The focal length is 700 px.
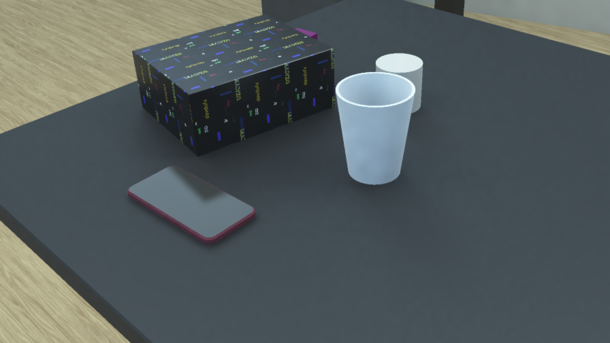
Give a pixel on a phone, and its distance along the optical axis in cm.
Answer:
(192,204), 73.8 cm

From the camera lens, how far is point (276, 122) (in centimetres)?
88.2

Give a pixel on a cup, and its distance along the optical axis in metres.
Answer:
[374, 125], 0.718 metres

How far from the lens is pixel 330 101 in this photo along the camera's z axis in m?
0.920

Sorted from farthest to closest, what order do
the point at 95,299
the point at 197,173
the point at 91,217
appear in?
1. the point at 197,173
2. the point at 91,217
3. the point at 95,299

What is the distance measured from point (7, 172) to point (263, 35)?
36.5 cm

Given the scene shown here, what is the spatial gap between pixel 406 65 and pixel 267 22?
8.34 inches

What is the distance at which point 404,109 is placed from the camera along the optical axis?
2.357 ft

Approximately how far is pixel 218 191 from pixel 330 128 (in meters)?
0.191

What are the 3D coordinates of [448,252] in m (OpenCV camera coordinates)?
(0.137, 0.078, 0.667)

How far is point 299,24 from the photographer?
1.189m

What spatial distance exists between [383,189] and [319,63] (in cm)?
20.8

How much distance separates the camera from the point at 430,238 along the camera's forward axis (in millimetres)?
686

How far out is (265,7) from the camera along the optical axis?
2.439m

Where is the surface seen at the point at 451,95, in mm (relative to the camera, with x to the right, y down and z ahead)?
(198, -102, 942)

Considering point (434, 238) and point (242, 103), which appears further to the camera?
point (242, 103)

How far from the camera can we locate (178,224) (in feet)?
2.344

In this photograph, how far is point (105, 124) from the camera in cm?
91.5

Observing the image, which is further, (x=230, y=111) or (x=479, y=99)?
(x=479, y=99)

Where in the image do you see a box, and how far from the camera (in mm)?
(235, 82), 819 mm
